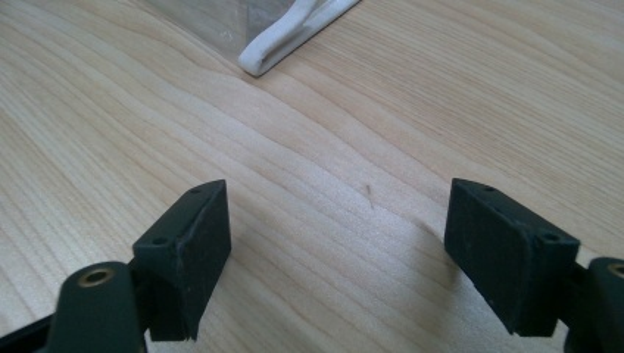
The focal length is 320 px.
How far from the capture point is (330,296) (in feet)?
0.32

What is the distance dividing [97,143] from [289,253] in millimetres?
86

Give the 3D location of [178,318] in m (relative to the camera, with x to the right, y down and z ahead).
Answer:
(-0.026, 0.028, 0.062)

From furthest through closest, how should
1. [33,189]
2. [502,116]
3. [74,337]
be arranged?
[502,116] > [33,189] > [74,337]

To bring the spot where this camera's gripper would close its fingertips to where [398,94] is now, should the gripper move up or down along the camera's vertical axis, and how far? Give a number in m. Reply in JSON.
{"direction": "up", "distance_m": 0.042}

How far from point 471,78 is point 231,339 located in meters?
0.14

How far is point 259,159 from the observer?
0.395 ft

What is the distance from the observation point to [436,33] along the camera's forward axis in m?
0.16

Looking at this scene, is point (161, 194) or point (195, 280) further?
point (161, 194)

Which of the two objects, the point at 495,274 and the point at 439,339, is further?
the point at 439,339

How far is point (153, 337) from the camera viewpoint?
6.4 centimetres

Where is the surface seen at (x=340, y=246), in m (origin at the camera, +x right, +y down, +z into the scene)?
(0.010, 0.023, 0.104)

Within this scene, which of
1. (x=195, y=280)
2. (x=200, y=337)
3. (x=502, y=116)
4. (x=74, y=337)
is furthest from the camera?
(x=502, y=116)

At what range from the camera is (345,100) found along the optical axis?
0.447 feet

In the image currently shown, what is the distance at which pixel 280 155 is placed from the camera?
4.78 inches

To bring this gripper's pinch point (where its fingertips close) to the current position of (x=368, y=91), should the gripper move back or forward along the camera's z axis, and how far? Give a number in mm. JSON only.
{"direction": "forward", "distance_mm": 27}

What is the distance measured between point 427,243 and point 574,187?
63 millimetres

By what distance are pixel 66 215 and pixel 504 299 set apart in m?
0.13

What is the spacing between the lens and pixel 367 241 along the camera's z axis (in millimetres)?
105

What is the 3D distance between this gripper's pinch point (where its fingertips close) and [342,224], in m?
0.01

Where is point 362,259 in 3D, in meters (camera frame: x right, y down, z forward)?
(0.016, 0.026, 0.102)

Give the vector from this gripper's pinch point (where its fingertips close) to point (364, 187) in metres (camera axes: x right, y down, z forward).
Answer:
(0.010, -0.003, 0.003)

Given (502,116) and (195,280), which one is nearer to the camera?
(195,280)

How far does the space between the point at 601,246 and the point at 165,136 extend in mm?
160

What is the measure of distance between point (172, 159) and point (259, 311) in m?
0.06

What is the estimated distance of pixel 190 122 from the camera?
0.13 m

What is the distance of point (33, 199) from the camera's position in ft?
0.36
